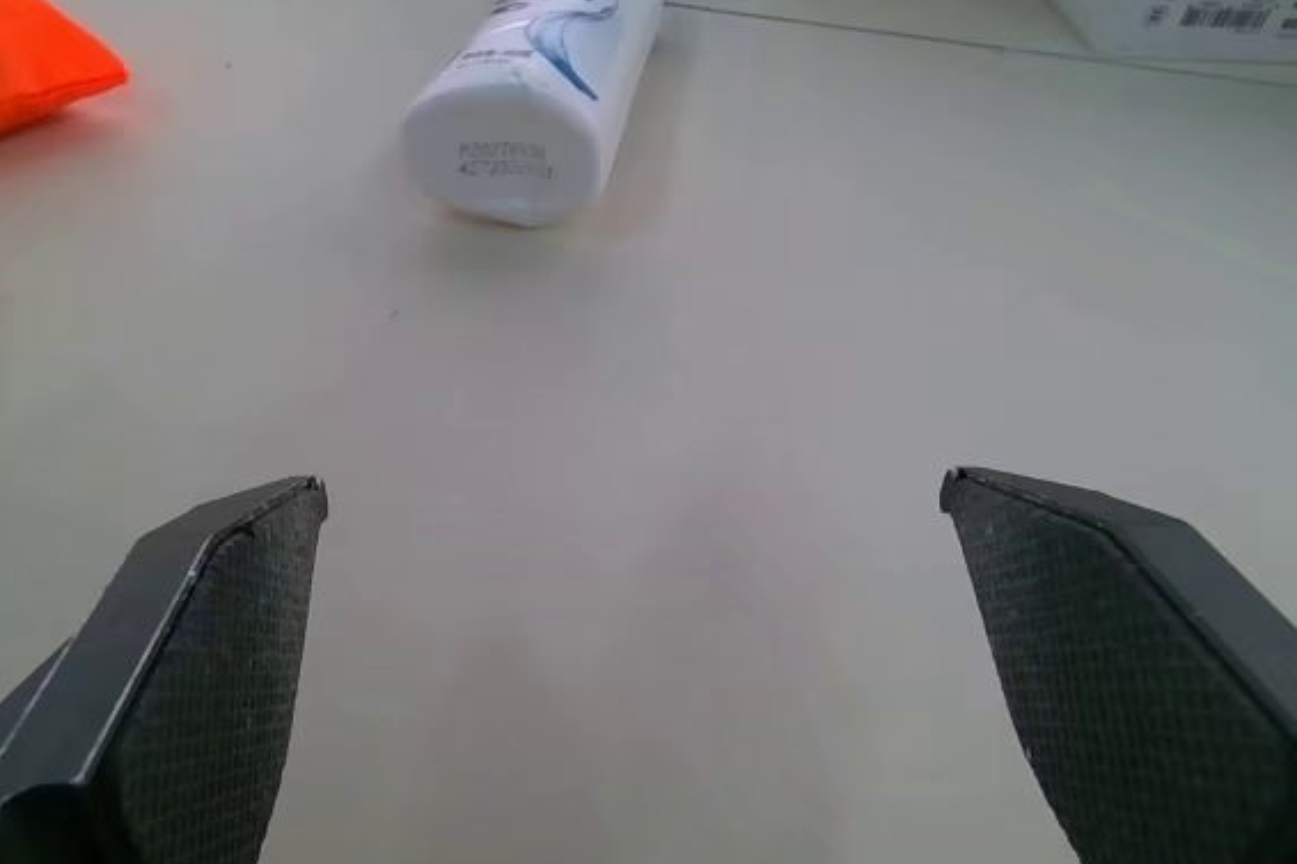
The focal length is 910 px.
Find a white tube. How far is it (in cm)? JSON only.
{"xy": [532, 67], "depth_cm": 19.8}
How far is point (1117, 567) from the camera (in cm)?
7.1
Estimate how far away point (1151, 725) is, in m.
0.067
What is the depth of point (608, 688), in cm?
12.5
